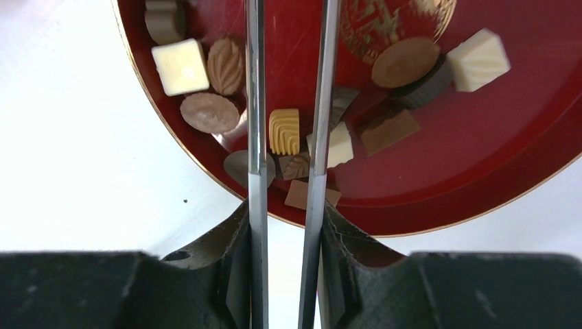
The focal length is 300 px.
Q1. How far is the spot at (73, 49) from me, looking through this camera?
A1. 184mm

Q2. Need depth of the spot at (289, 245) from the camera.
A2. 251mm

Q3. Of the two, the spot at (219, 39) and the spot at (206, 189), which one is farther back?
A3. the spot at (206, 189)

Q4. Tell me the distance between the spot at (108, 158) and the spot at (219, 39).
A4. 122mm

